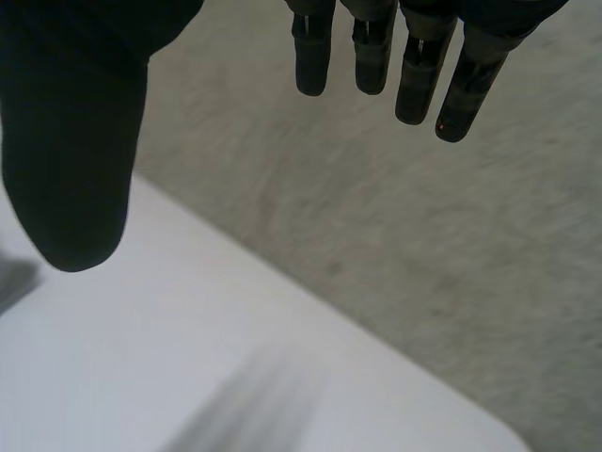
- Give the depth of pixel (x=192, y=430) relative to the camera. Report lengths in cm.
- 35.1 cm
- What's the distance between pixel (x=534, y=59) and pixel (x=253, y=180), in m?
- 0.515 m
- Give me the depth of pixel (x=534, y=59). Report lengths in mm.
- 562 mm
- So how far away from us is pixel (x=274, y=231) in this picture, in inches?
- 29.4 in
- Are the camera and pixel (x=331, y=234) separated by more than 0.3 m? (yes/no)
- Yes
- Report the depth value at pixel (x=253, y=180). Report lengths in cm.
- 74.6 cm
